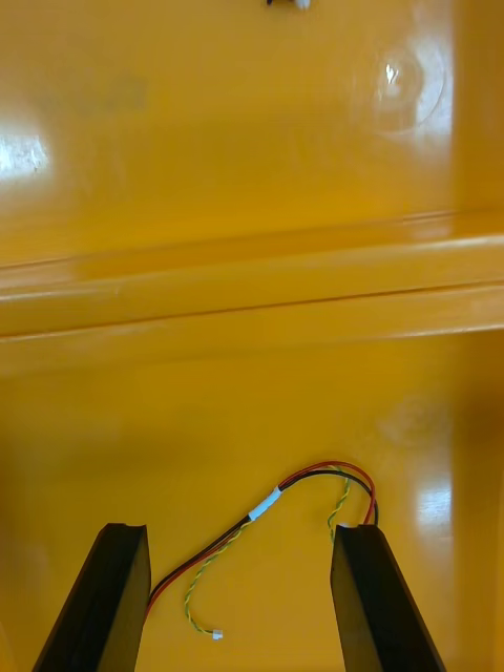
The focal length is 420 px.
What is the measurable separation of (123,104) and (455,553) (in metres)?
0.286

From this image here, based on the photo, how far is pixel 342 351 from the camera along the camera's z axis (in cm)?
20.3

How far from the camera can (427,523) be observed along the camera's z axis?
0.746 feet

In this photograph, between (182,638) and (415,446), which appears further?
(182,638)

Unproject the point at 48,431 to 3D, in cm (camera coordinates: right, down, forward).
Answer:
(-10.3, 5.1, 22.0)

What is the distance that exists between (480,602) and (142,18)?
0.346 meters

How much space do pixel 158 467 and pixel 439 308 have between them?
16.3 centimetres

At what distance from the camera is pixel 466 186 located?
0.180 meters

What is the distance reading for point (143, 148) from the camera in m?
0.181

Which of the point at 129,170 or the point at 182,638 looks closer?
the point at 129,170

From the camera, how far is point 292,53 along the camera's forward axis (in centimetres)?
16.8

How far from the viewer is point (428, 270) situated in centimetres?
12.8

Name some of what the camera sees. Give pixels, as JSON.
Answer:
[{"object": "red-and-yellow cable", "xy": [261, 510]}]

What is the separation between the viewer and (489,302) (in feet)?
0.424

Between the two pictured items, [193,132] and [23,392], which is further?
[23,392]

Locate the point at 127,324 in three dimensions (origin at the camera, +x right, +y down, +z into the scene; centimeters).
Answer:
(-3.8, -0.4, 13.6)

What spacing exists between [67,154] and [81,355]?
10.0cm

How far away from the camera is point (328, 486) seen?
0.730 ft
